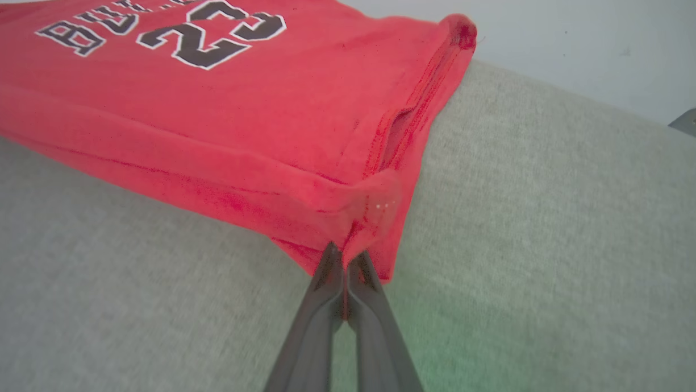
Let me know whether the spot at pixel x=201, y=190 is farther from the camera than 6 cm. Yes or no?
Yes.

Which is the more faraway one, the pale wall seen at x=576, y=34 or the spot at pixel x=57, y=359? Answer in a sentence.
For the pale wall seen at x=576, y=34 versus the spot at pixel x=57, y=359, the deeper object is the pale wall seen at x=576, y=34.

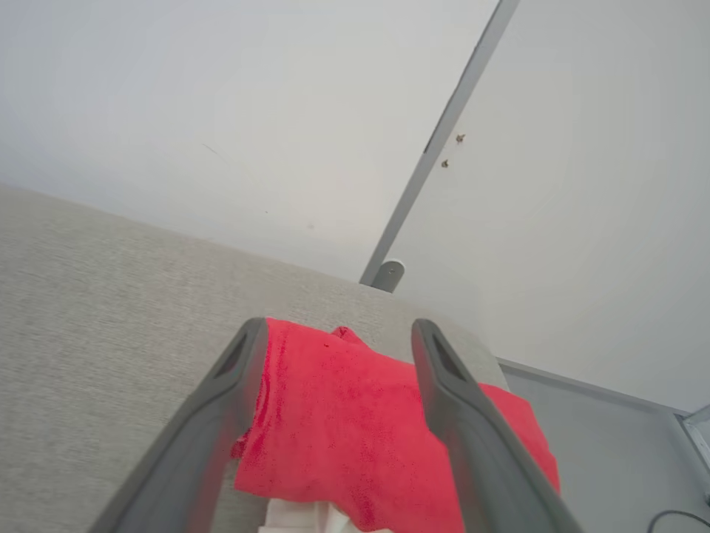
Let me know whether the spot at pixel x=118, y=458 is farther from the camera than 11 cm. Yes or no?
Yes.

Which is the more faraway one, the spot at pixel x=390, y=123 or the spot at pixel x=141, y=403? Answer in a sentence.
For the spot at pixel x=390, y=123 versus the spot at pixel x=141, y=403, the deeper object is the spot at pixel x=390, y=123.

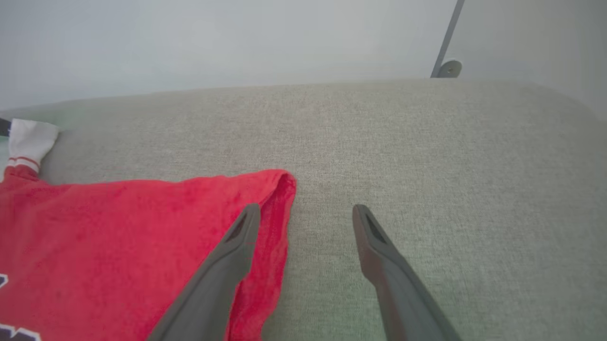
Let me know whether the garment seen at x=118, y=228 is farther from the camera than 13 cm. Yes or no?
Yes.

